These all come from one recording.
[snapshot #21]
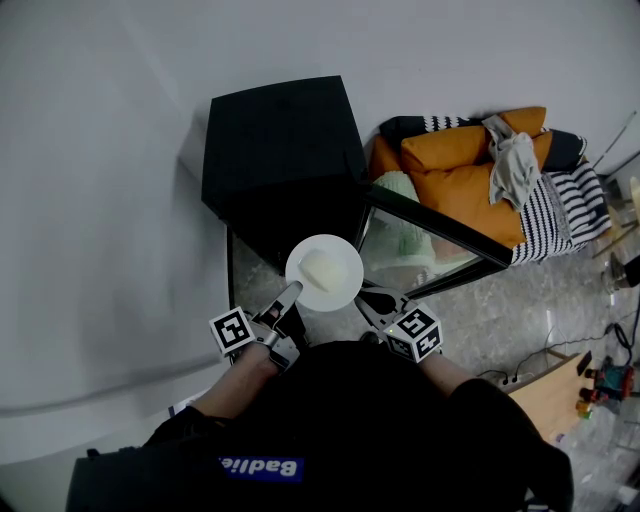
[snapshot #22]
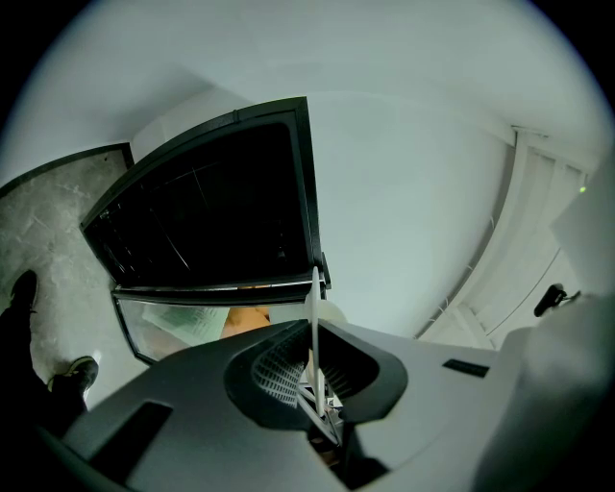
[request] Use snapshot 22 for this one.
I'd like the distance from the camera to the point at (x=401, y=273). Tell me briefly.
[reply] Somewhere near 112.2 centimeters.
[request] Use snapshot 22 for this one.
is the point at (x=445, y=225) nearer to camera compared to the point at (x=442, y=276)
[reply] Yes
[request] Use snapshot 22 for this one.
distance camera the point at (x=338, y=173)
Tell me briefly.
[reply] About 69.9 centimeters from the camera.
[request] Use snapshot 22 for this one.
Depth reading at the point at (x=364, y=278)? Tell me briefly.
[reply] The camera is 113.2 centimeters from the point at (x=364, y=278).
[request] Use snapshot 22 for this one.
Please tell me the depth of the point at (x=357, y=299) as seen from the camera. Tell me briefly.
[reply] 128.3 centimeters, roughly.
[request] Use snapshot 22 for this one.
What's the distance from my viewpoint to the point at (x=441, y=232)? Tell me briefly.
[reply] Depth: 91.0 centimeters.
